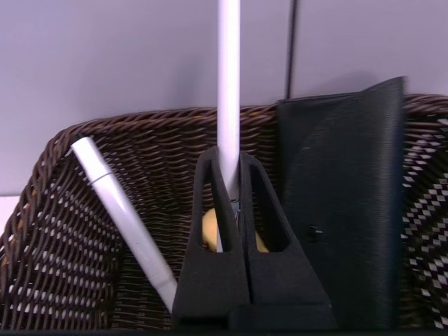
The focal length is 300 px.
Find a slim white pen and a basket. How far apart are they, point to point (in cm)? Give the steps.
Slim white pen: at (104, 183), depth ≈ 21.2 cm
Basket: at (63, 281), depth ≈ 20.7 cm
Offset across the image ≈ 7.3 cm
Depth offset = 21.2 − 20.7 = 0.5 cm
Straight-line distance = √(offset across the image² + depth offset²) = √(7.3² + 0.5²) = 7.3 cm
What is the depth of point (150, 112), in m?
0.227
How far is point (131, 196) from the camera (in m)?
0.277
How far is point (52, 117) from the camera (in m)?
0.243
